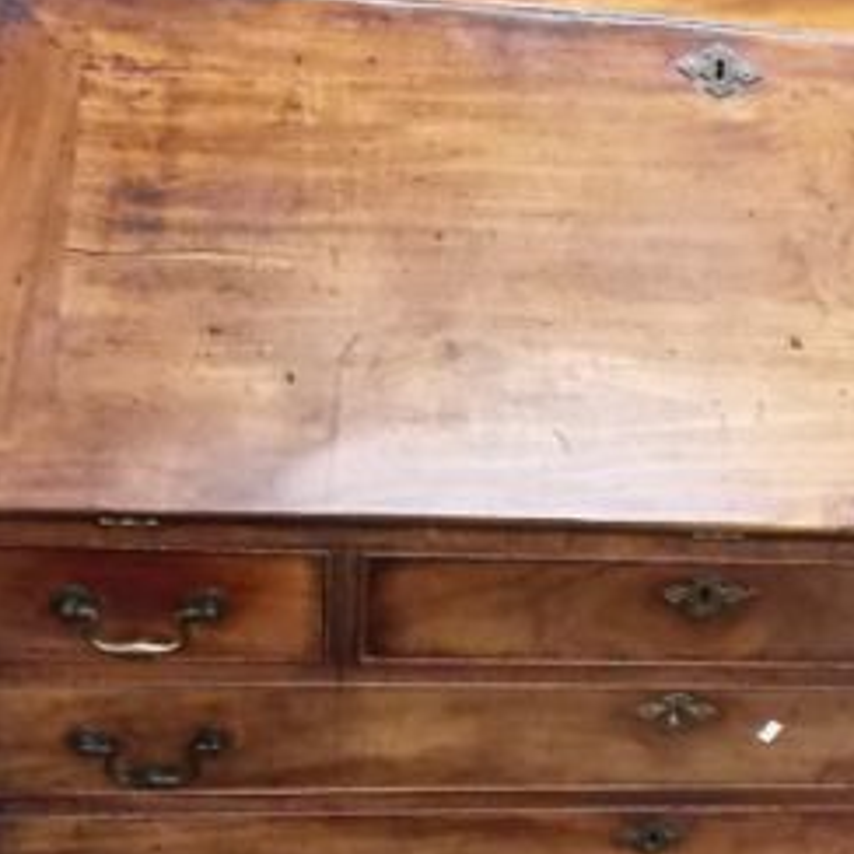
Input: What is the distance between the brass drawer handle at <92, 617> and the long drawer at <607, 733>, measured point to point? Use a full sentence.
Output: Measured in 3D, the distance from the brass drawer handle at <92, 617> to the long drawer at <607, 733> is 39 cm.
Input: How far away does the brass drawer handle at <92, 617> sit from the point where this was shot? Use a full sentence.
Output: The camera is separated from the brass drawer handle at <92, 617> by 154 cm.
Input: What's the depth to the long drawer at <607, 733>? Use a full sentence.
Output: The long drawer at <607, 733> has a depth from the camera of 168 cm.
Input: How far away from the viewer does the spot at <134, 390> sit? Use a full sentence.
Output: The estimated depth of the spot at <134, 390> from the camera is 152 cm.
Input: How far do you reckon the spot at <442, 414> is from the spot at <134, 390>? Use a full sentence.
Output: Taking depth into account, the spot at <442, 414> and the spot at <134, 390> are 21 cm apart.
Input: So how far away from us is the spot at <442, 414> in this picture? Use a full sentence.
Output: From the lens, the spot at <442, 414> is about 156 cm away.
